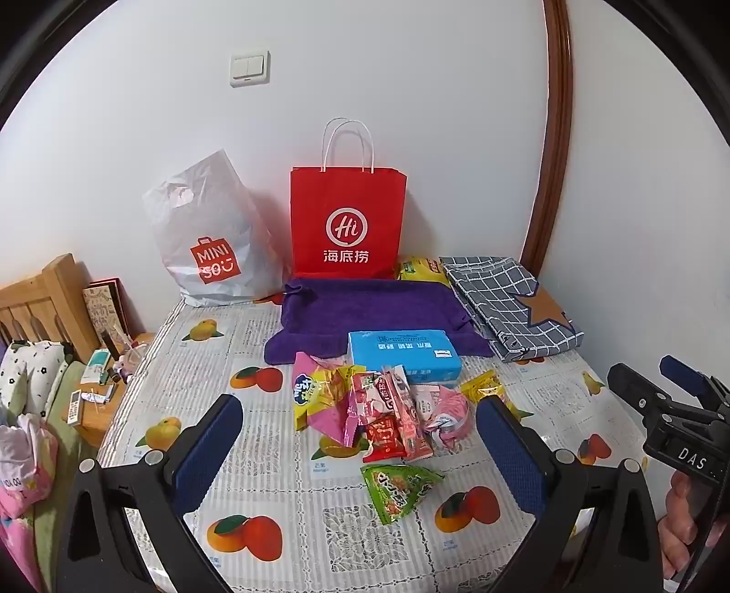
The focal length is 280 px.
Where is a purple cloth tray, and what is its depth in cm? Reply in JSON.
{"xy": [374, 315], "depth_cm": 55.8}
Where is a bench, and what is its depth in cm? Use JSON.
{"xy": [125, 403], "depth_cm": 31.0}
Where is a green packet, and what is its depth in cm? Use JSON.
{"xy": [399, 491], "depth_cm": 24.2}
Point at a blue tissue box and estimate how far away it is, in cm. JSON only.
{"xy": [406, 354], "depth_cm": 38.2}
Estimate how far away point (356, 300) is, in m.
0.60
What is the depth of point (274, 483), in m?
0.26
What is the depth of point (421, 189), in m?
0.63
